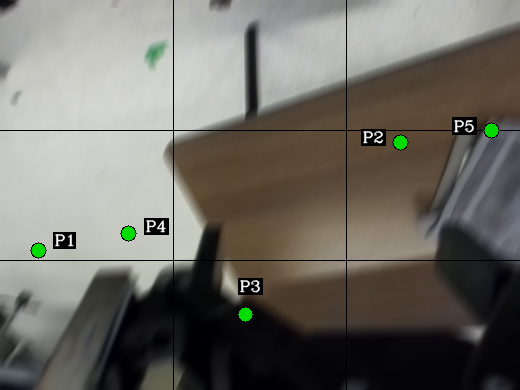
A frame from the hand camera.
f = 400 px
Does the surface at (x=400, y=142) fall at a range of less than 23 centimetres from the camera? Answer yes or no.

No.

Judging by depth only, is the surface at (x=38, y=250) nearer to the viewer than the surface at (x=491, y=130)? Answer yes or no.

No.

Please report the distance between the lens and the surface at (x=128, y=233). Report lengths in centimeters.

~186.7 centimetres.

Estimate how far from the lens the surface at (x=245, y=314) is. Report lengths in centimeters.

~9.2 centimetres.

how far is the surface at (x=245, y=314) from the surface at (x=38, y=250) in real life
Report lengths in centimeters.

~233.0 centimetres.

